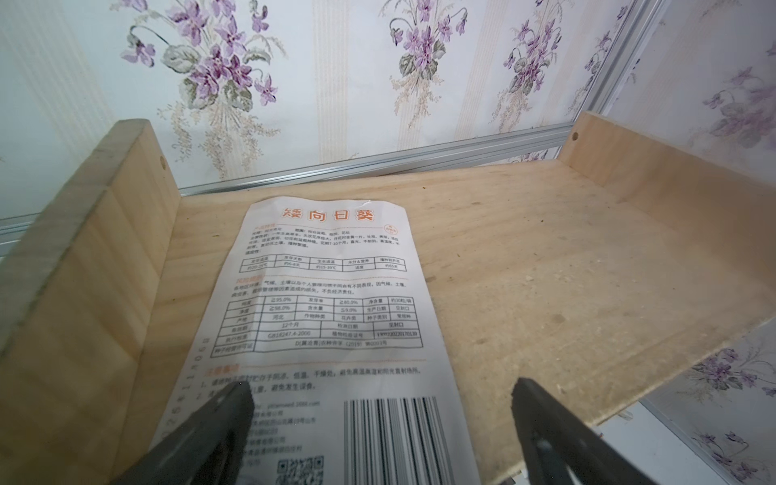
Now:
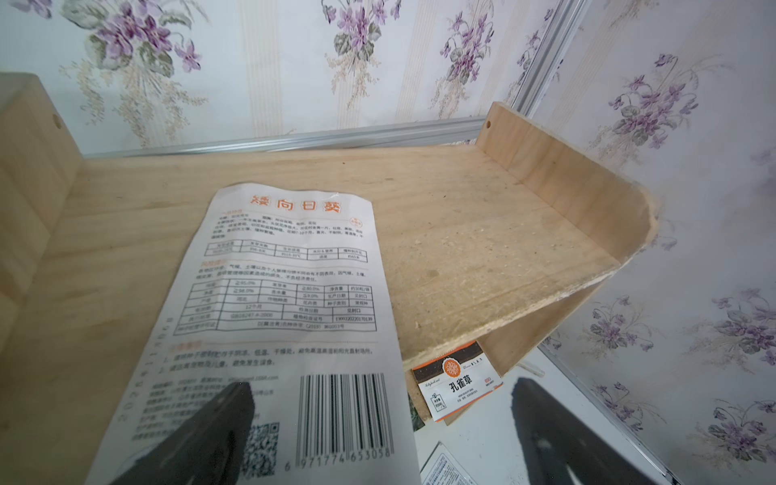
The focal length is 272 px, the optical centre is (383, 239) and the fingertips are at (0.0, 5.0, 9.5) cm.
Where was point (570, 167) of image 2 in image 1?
[700, 180]
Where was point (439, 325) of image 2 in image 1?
[587, 391]
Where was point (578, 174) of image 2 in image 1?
[714, 188]
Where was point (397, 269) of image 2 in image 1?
[515, 313]
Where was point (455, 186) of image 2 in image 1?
[550, 208]
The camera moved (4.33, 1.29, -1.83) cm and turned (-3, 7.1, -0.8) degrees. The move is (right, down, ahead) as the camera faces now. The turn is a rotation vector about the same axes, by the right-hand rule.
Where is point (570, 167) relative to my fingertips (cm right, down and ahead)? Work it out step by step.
In image 1: (700, 180)
Lens distortion: small
With the camera's turn undone = (700, 180) rotated by (3, -7.1, 0.8) degrees = (634, 177)
Shift in x = 634 − 570 = 64 px
Pixels from centre = 634 − 383 = 251 px
Depth = (focal length × move right − pixels from centre × move ahead) / shift = (272 × 4.33 − 251 × (-1.83)) / 64 = (1177.76 − (-459.33)) / 64 = 1637.09 / 64 = 25.6 cm
Right of the camera ≈ 17.6 cm
Down from the camera ≈ -6.3 cm
From the fingertips = (right, down, depth) − fingertips = (17.6, -6.3, 25.6) − (0.0, 5.0, 9.5) = (17.6, -11.3, 16.1) cm
Would closing now pinch that exact spot? no
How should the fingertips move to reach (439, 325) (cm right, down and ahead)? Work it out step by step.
In image 1: (587, 391)
Lens distortion: small
With the camera's turn undone = (587, 391) rotated by (3, -7.1, 0.8) degrees = (532, 364)
Shift in x = 532 − 439 = 93 px
Pixels from centre = 532 − 383 = 149 px
Depth = (focal length × move right − pixels from centre × move ahead) / shift = (272 × 4.33 − 149 × (-1.83)) / 93 = (1177.76 − (-272.67)) / 93 = 1450.43 / 93 = 15.6 cm
Right of the camera ≈ 3.2 cm
Down from the camera ≈ 4.7 cm
From the fingertips = (right, down, depth) − fingertips = (3.2, 4.7, 15.6) − (0.0, 5.0, 9.5) = (3.2, -0.3, 6.1) cm
Would closing now pinch that exact spot? no
